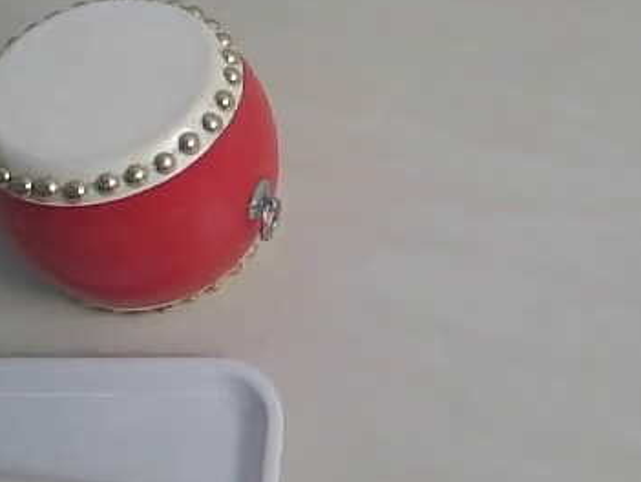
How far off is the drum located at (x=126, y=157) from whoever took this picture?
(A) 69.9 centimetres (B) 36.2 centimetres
(B) 36.2 centimetres
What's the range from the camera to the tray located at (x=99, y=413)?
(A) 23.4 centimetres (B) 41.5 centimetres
(B) 41.5 centimetres
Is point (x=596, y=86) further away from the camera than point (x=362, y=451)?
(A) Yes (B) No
(A) Yes
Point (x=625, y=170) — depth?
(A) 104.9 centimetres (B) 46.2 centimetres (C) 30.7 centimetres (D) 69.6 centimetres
(B) 46.2 centimetres
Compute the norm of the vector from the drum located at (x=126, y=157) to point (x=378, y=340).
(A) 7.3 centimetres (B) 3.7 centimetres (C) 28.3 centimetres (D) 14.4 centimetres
(D) 14.4 centimetres
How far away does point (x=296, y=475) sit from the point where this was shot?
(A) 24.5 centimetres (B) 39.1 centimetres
(B) 39.1 centimetres
